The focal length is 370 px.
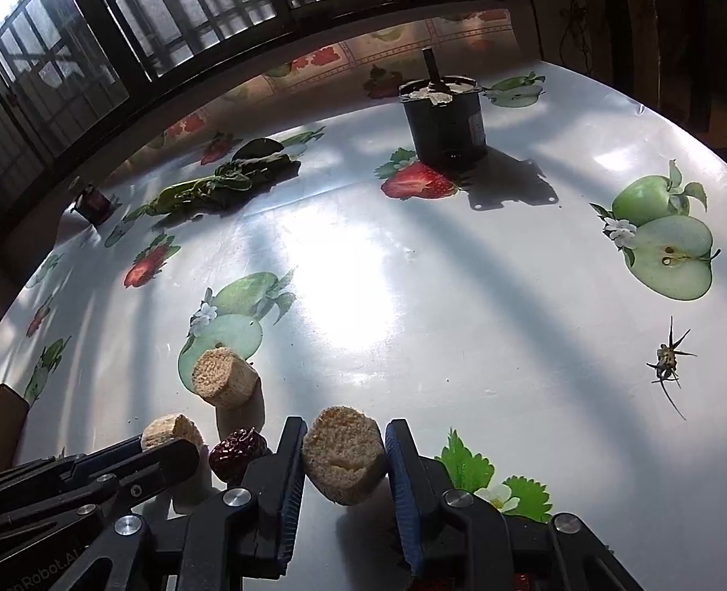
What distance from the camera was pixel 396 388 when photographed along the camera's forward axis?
0.486ft

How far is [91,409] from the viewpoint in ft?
0.647

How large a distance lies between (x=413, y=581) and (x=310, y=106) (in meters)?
0.526

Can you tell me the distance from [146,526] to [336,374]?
0.368 feet

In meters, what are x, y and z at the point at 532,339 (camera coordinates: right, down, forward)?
(0.073, 0.017, 0.144)

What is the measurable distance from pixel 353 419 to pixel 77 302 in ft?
1.301

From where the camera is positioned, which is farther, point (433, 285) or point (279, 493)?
point (433, 285)

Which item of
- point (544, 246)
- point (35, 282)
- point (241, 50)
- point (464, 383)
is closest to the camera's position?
point (464, 383)

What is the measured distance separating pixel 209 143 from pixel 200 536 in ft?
1.899

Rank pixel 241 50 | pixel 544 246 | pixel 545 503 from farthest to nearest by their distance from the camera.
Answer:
pixel 241 50 → pixel 544 246 → pixel 545 503

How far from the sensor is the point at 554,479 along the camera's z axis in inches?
4.04

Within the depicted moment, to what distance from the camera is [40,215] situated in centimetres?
117.2

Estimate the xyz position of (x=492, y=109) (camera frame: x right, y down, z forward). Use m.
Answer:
(0.129, -0.187, 0.314)

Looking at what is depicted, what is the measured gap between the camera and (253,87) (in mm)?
468

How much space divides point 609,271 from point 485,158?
5.45 inches

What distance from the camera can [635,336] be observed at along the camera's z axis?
12.7 centimetres

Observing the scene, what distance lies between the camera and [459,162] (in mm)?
248

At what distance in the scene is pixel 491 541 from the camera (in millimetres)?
57

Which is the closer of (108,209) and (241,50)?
(108,209)

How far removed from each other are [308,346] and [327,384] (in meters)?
0.026

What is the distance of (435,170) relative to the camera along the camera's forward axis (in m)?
0.259

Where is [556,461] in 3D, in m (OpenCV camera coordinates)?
(0.070, 0.057, 0.107)

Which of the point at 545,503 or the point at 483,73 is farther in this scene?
the point at 483,73
